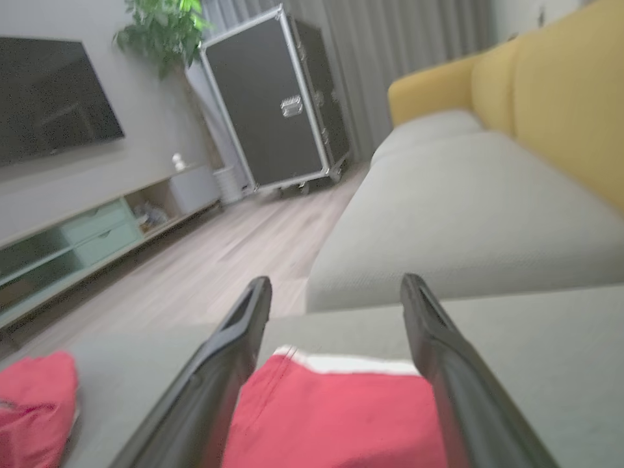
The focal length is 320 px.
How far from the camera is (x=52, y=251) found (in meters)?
1.973

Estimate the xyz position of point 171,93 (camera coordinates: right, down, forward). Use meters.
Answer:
(-1.340, -1.346, 3.255)

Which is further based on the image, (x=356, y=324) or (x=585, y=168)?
(x=585, y=168)

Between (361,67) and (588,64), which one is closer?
(588,64)

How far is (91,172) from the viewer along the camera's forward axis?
241.8cm

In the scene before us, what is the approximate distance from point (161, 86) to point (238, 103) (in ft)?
3.499

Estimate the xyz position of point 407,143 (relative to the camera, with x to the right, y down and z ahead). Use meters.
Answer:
(0.472, -0.441, 1.589)

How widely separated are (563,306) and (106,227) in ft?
7.821

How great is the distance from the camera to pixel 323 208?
7.309ft

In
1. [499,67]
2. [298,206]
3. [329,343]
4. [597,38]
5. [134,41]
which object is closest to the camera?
[329,343]

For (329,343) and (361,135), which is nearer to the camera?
(329,343)

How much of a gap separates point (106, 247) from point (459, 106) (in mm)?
2579

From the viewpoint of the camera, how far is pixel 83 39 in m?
2.547

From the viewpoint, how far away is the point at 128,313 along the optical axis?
1600 mm

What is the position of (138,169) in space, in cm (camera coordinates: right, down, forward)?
(-142.8, -52.4, 277.5)

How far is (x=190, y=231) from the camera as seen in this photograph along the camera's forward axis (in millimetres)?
2856

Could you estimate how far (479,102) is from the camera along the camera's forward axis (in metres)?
1.916

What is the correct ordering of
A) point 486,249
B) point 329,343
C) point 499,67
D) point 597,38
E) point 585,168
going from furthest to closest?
point 499,67 > point 585,168 > point 597,38 > point 486,249 > point 329,343

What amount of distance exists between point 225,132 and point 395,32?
202.4cm

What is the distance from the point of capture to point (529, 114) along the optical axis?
1055 millimetres

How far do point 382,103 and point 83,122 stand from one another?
2.533 metres

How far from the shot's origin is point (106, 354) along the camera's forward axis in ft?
1.612

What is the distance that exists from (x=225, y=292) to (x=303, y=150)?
4.877 feet
